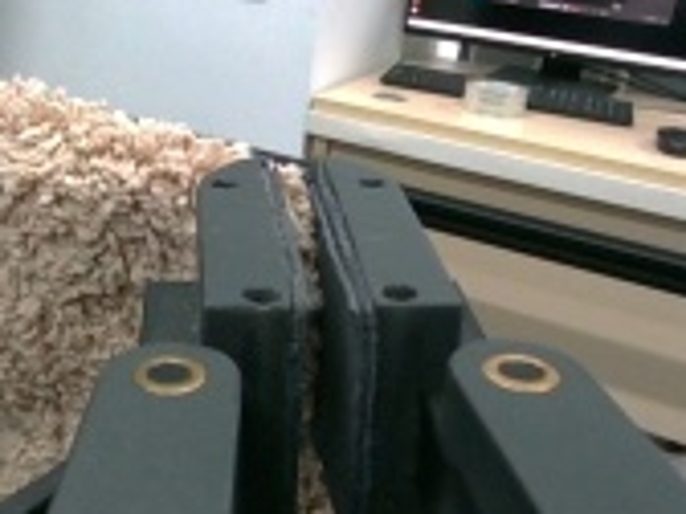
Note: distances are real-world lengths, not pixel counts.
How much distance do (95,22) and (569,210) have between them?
900 millimetres

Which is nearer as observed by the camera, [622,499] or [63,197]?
[622,499]

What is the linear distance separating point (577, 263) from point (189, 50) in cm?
80.0

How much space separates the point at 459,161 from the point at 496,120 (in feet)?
0.45

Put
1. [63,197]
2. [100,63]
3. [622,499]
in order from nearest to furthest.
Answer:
1. [622,499]
2. [63,197]
3. [100,63]

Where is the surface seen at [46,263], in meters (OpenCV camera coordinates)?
(-0.049, 0.001, 0.143)

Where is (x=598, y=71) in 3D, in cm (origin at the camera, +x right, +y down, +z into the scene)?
(49.4, -36.9, 180.7)

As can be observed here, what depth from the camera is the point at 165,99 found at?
158.9 centimetres

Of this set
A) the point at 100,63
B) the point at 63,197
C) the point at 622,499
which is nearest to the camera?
the point at 622,499

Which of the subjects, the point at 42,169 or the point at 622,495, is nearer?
the point at 622,495

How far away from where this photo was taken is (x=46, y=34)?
1.65 m

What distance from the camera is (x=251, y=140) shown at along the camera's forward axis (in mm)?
1550

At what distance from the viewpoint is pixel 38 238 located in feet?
0.47

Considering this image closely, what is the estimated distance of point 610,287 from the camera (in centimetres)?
143.2

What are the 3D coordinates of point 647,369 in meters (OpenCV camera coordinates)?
(0.453, 0.166, 1.451)

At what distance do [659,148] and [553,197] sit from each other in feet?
0.60

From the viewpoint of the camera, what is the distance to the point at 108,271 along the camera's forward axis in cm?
14.2

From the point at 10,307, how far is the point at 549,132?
1386 mm

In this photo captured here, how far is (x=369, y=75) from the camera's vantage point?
1694 millimetres

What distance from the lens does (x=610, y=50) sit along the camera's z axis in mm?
1700

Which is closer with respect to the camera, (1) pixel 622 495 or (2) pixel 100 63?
(1) pixel 622 495

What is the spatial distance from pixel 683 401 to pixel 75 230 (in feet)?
4.69

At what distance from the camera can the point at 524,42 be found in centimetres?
175.6
